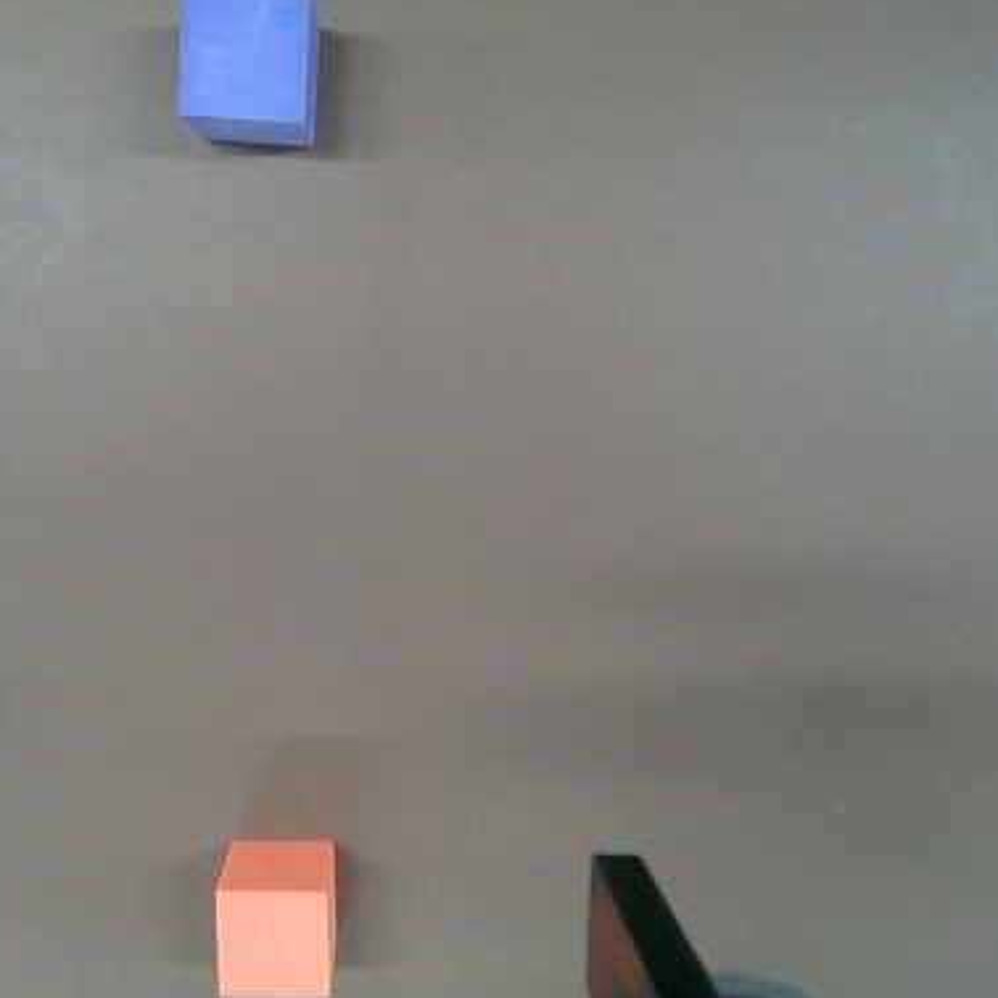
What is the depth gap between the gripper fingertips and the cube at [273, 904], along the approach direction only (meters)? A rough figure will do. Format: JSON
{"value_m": 0.36}
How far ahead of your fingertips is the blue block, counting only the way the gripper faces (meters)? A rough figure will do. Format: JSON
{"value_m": 0.34}
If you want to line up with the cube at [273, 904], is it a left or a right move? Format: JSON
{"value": "left"}
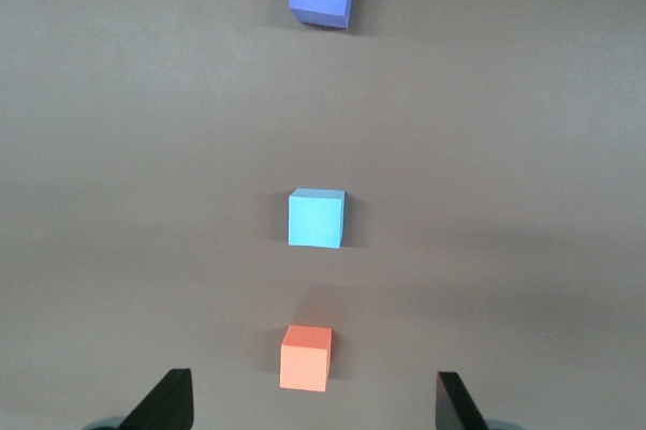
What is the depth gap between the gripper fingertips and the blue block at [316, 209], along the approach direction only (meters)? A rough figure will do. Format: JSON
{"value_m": 0.32}
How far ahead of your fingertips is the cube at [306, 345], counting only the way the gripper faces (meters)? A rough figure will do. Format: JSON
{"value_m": 0.37}
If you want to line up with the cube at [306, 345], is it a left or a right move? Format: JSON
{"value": "left"}
